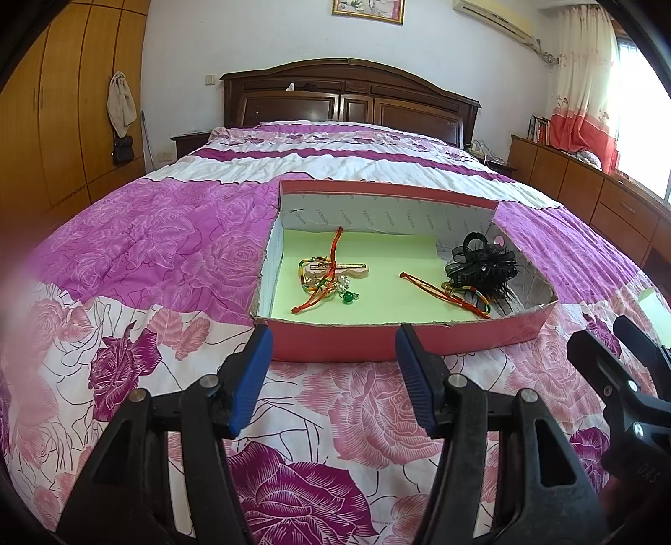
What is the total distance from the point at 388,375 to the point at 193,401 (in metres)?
0.14

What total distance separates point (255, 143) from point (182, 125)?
1.28 meters

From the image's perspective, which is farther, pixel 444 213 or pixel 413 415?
pixel 444 213

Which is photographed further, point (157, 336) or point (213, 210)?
point (213, 210)

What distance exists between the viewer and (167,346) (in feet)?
0.54

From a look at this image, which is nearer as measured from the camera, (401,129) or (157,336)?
(157,336)

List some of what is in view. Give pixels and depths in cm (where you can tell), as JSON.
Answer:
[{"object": "green bead", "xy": [348, 297], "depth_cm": 23.3}, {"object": "shallow pink box", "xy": [378, 338], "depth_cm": 16.1}, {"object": "red cord bracelet", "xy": [444, 296]}]

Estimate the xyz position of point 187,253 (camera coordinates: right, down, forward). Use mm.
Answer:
(-173, -18, 277)

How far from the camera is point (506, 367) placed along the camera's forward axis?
0.17 meters

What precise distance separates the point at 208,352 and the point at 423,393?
6.35 inches

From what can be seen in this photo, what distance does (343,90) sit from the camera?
1594 mm

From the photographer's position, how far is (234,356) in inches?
3.44

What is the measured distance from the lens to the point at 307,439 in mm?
130

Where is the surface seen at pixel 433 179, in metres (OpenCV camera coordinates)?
(0.291, -0.248, 0.657)

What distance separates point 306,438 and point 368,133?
1429 millimetres

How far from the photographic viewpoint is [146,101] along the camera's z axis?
4.842 feet

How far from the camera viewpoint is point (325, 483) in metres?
0.11

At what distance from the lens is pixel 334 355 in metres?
0.17
